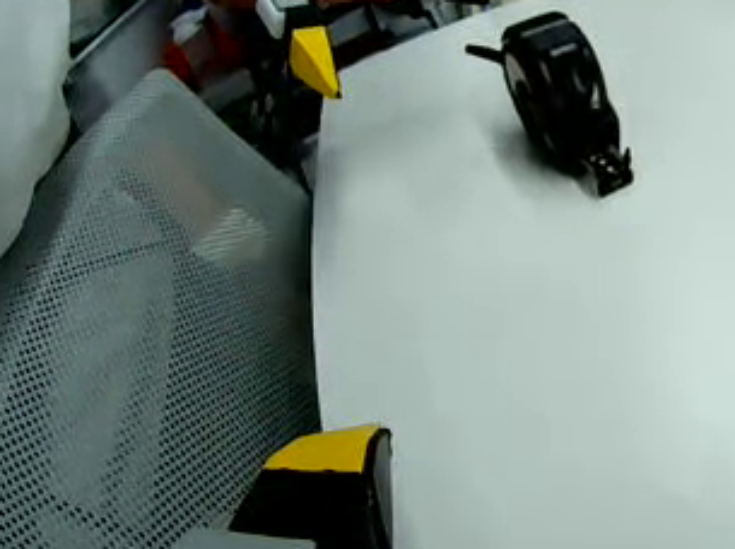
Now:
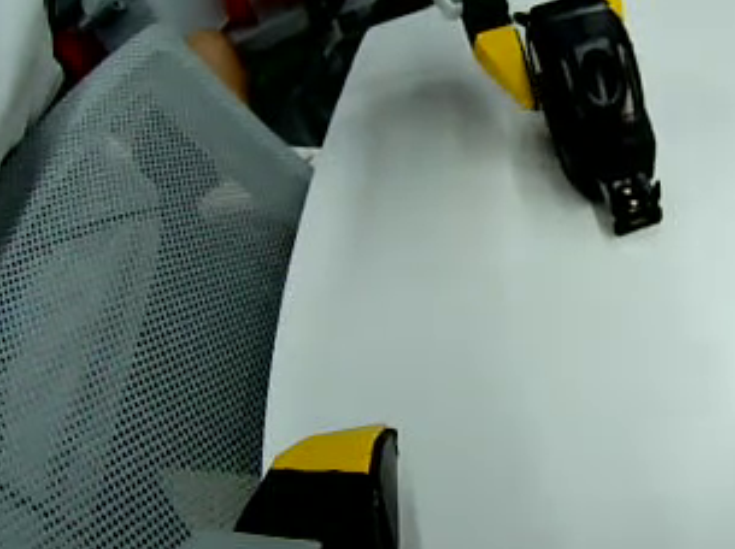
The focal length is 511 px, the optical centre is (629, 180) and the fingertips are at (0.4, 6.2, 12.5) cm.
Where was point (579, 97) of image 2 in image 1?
[559, 89]
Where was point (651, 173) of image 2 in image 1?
[619, 146]
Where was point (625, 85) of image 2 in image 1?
[592, 79]
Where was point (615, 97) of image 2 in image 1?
[587, 87]
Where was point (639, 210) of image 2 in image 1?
[616, 173]
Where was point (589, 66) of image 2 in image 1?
[564, 64]
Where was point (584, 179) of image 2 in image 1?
[566, 158]
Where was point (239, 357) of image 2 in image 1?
[271, 368]
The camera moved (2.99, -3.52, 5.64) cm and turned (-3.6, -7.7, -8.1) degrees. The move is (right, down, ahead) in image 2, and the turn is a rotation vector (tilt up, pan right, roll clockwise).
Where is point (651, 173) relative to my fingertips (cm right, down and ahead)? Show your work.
Same point in image 1: (619, 146)
Lens distortion: small
Corrected for the turn = (619, 146) rotated by (3.6, 7.7, 8.1) degrees = (695, 117)
Disparity in y = 117 - 173 = -56 px
Pixels from centre = 117 - 180 = -63 px
Depth = (focal length * move down - pixels from centre * move ahead) / disparity = (511 * (-3.52) - (-63) * 5.64) / (-56) = (-1798.72 - (-355.32)) / (-56) = -1443.4 / (-56) = 25.8 cm
Right of the camera = (x - centre x) * depth / focal length = (651 - 629) * 25.8 / 511 = 1.1 cm
Down from the camera = (y - centre y) * depth / focal length = (173 - 180) * 25.8 / 511 = -0.4 cm
From the fingertips = (right, down, depth) - fingertips = (1.1, -0.4, 25.8) - (0.4, 6.2, 12.5) = (0.7, -6.6, 13.3) cm
Between the fingers? no
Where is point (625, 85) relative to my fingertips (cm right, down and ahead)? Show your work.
Same point in image 1: (592, 79)
Lens distortion: small
Corrected for the turn = (592, 79) rotated by (3.6, 7.7, 8.1) degrees = (678, 46)
Disparity in x = 678 - 625 = 53 px
Pixels from centre = 678 - 629 = 49 px
Depth = (focal length * move right - pixels from centre * move ahead) / disparity = (511 * 2.99 - 49 * 5.64) / 53 = (1527.89 - 276.36) / 53 = 1251.53 / 53 = 23.6 cm
Right of the camera = (x - centre x) * depth / focal length = (625 - 629) * 23.6 / 511 = -0.2 cm
Down from the camera = (y - centre y) * depth / focal length = (85 - 180) * 23.6 / 511 = -4.4 cm
From the fingertips = (right, down, depth) - fingertips = (-0.2, -4.4, 23.6) - (0.4, 6.2, 12.5) = (-0.6, -10.6, 11.1) cm
Between the fingers? no
